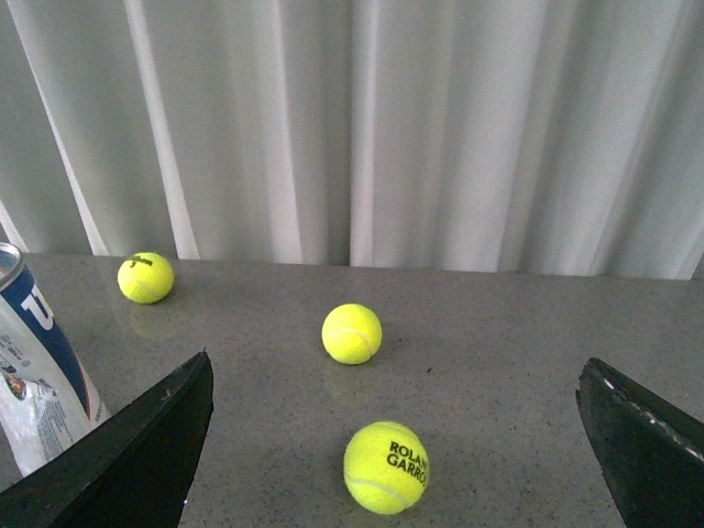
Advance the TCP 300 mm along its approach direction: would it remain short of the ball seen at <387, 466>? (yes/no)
No.
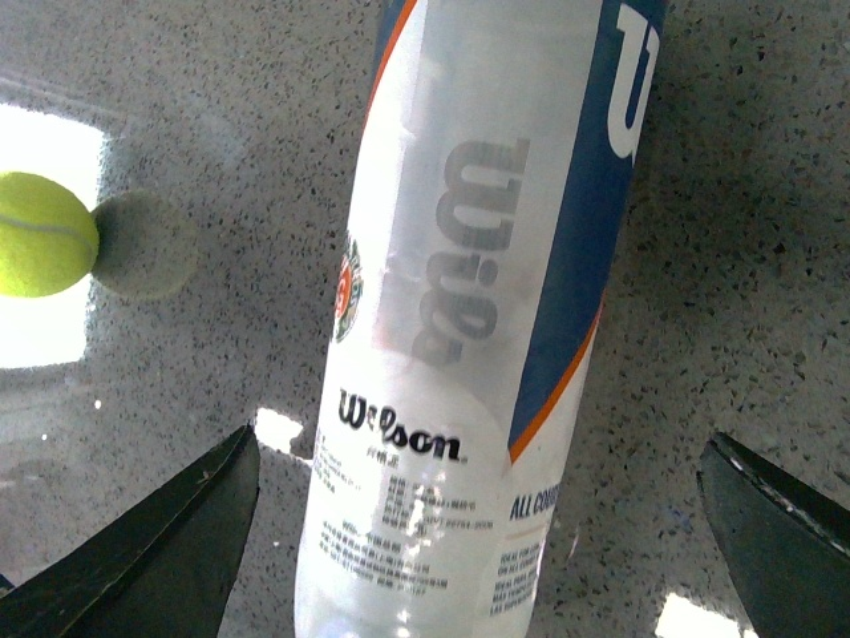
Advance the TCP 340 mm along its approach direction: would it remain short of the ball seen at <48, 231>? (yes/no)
No.
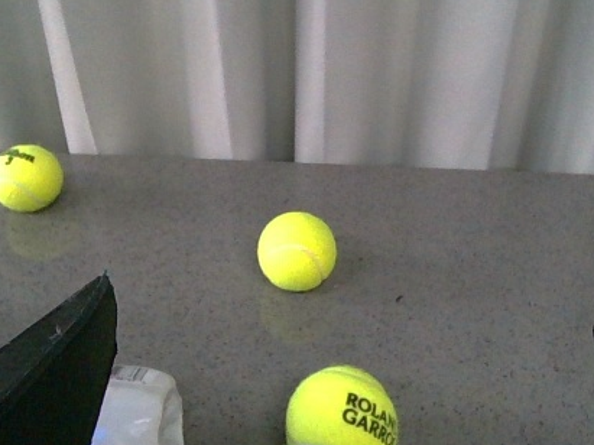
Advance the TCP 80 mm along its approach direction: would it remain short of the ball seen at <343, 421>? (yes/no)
Yes.
